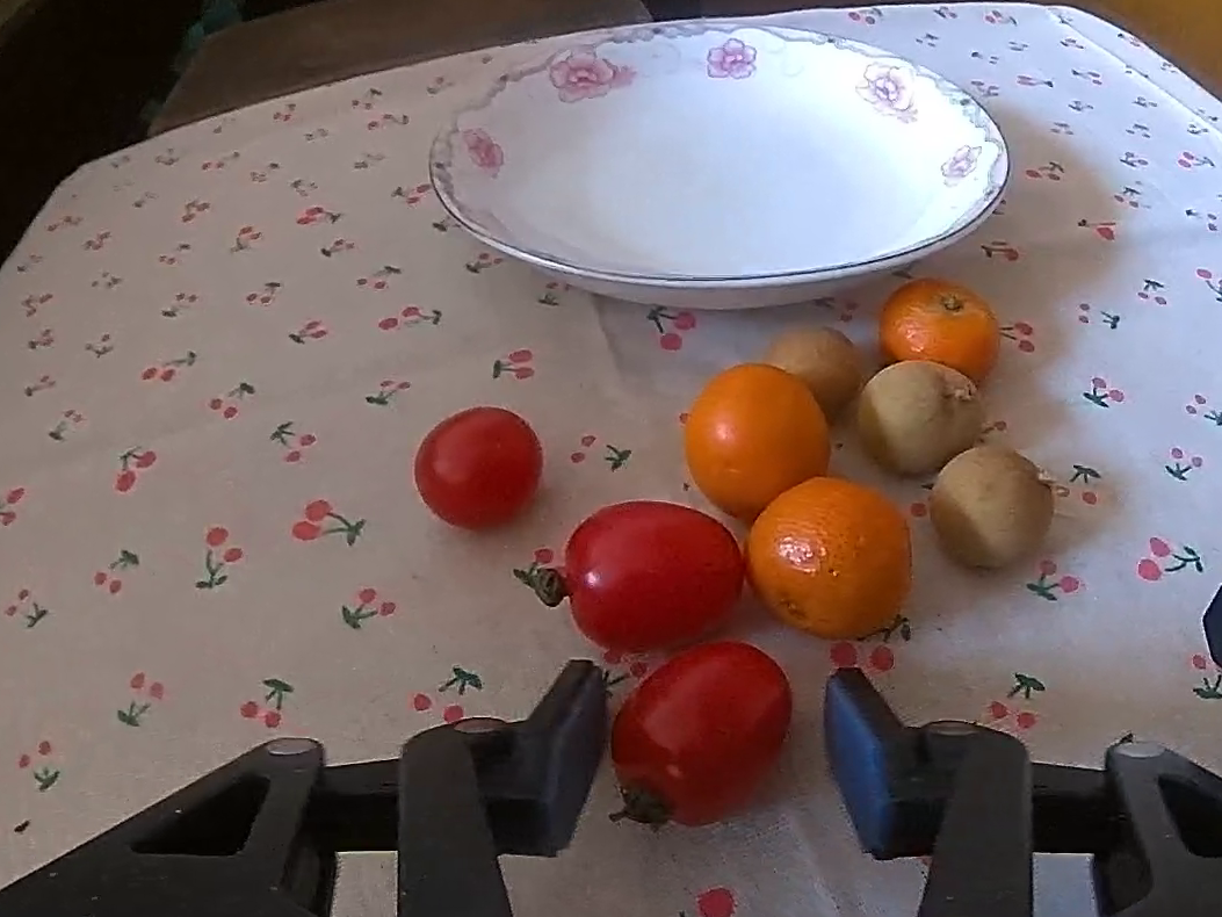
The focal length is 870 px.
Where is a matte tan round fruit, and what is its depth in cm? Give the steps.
Pixel: (990, 500)
Opposite edges: (964, 451), (1018, 559)
Span in pixels = sqrt((1018 - 964)^2 + (559 - 451)^2) = 121 px
Real span ≈ 2.6 cm
Distance from the camera = focal length * real span / span in pixels = 870 * 2.6 / 121 = 18.7 cm
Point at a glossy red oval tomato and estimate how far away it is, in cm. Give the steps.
Pixel: (700, 731)
Opposite edges: (699, 646), (704, 824)
Span in pixels = sqrt((704 - 699)^2 + (824 - 646)^2) = 178 px
Real span ≈ 3.2 cm
Distance from the camera = focal length * real span / span in pixels = 870 * 3.2 / 178 = 15.6 cm
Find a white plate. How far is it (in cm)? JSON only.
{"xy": [713, 165], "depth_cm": 28.9}
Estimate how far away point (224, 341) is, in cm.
23.8
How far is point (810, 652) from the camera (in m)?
0.176
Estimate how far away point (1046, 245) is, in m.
0.272
